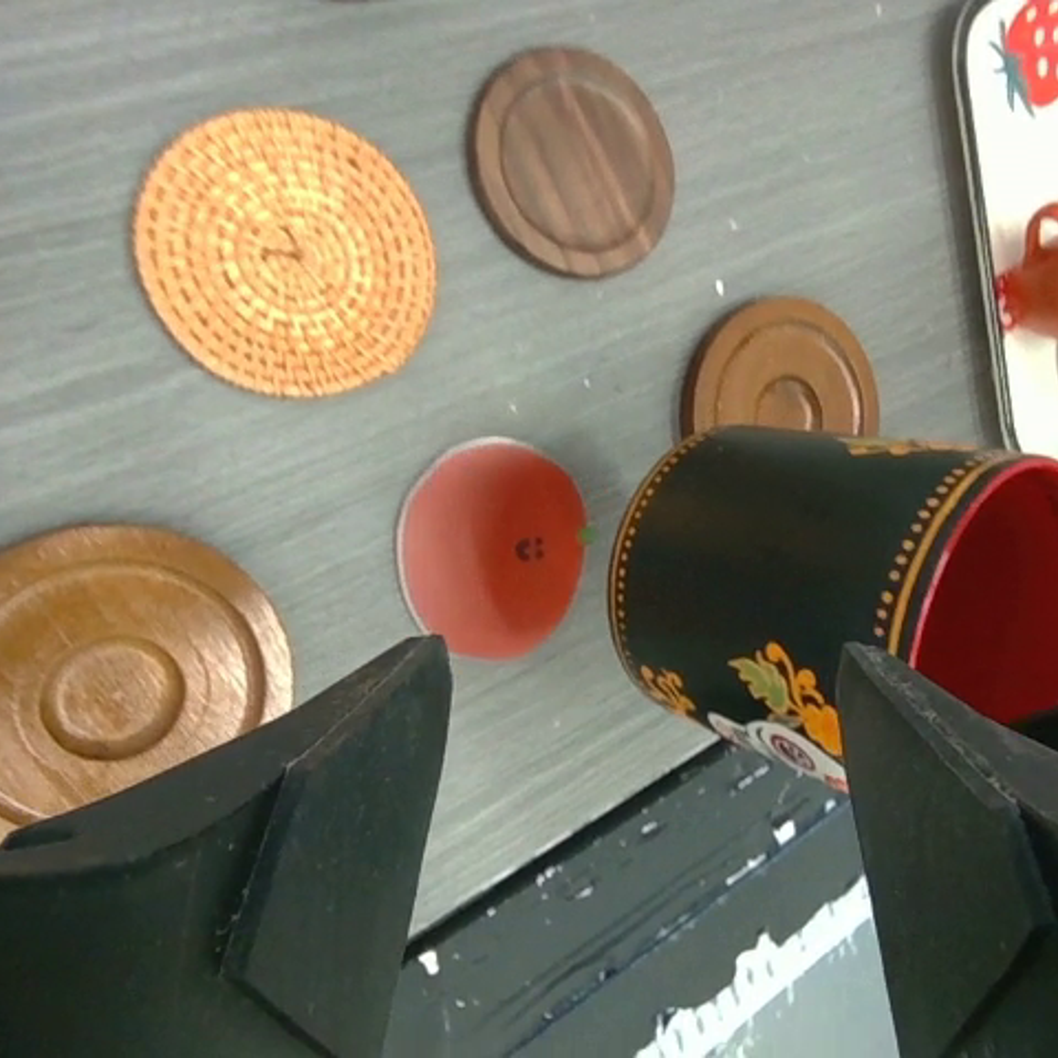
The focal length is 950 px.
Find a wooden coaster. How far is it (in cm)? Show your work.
Location: (283, 230)
Edges: (135, 252), (433, 252)
Apparent span = 433 - 135 = 298 px
Actual span ≈ 9.8 cm
Depth = focal length × actual span / apparent span = 950 × 9.8 / 298 = 31.2 cm
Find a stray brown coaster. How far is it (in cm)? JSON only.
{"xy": [102, 660], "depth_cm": 30.0}
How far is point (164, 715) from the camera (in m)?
0.311
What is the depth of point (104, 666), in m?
0.300
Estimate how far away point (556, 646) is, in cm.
39.3
